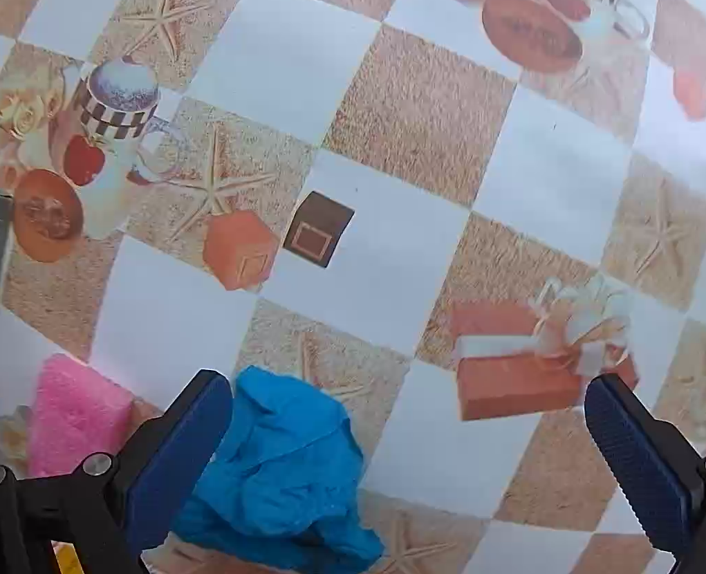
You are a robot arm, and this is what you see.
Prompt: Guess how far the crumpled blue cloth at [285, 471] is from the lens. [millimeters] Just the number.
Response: 143

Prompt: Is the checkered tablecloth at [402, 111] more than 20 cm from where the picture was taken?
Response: No.

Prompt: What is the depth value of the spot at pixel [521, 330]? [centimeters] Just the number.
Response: 16.9

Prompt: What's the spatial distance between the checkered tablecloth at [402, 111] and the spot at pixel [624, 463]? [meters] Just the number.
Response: 0.148

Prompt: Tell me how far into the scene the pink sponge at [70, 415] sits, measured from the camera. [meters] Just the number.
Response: 0.149

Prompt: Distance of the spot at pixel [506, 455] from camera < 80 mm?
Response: No.

